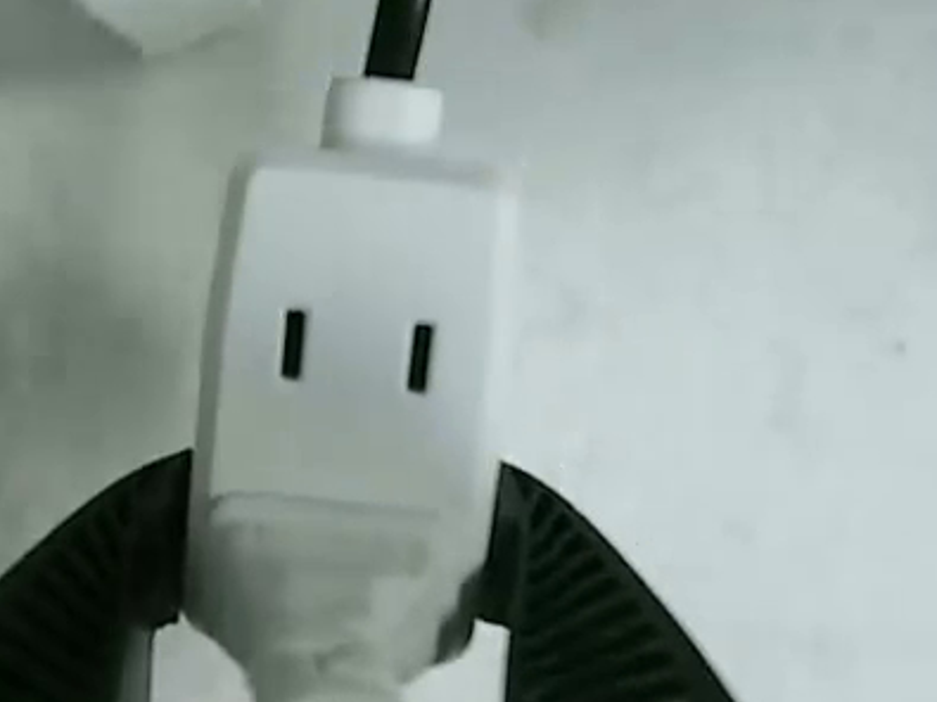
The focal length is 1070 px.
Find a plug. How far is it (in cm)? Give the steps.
Pixel: (357, 337)
Edges: (200, 421), (495, 449)
Size in the image = sqrt((495 - 200)^2 + (449 - 421)^2) = 296 px
True size ≈ 3.1 cm
Distance = focal length * true size / size in the image = 1070 * 3.1 / 296 = 11.2 cm
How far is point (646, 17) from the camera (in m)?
0.169
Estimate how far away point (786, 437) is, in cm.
16.7
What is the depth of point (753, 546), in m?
0.167
